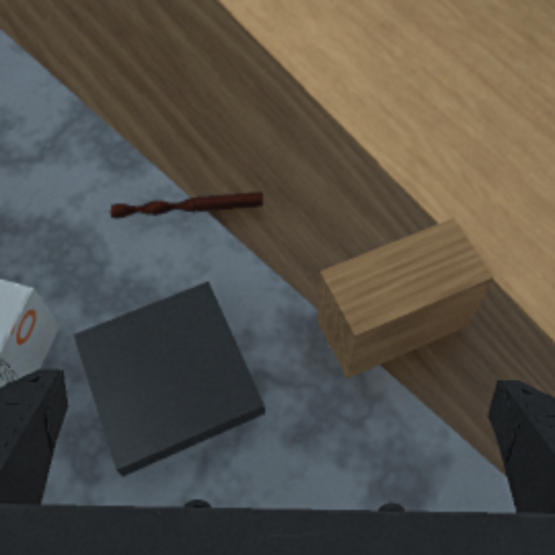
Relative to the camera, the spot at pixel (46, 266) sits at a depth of 27.6 cm.
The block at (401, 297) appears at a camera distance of 22.3 cm.
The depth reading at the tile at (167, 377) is 24.3 cm.
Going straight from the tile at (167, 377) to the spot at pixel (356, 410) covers 6.7 cm.
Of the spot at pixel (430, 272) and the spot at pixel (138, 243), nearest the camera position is the spot at pixel (430, 272).
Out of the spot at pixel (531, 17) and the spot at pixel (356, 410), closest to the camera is the spot at pixel (356, 410).
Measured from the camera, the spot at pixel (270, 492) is 23.3 cm away.
